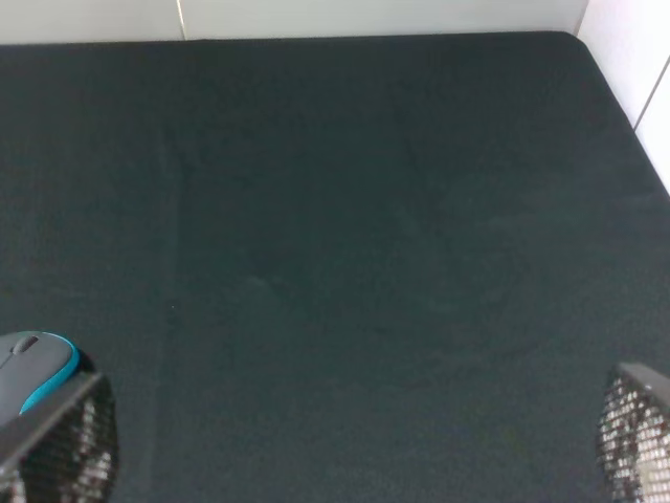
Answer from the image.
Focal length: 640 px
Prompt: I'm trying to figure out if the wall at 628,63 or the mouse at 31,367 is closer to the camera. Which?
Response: the mouse

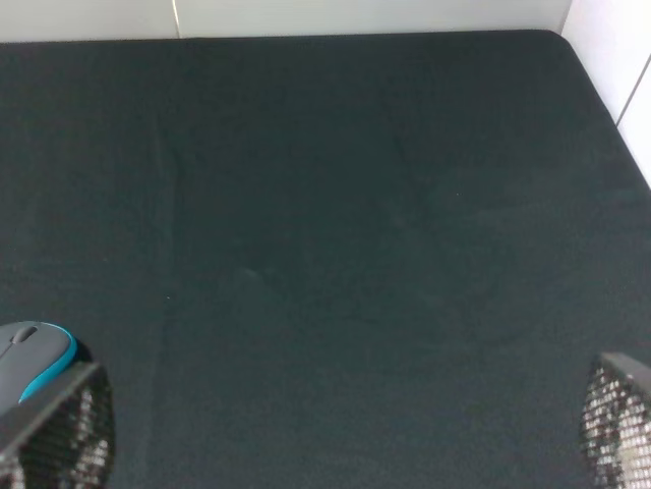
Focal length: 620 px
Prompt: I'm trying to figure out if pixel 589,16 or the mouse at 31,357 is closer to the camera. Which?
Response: the mouse at 31,357

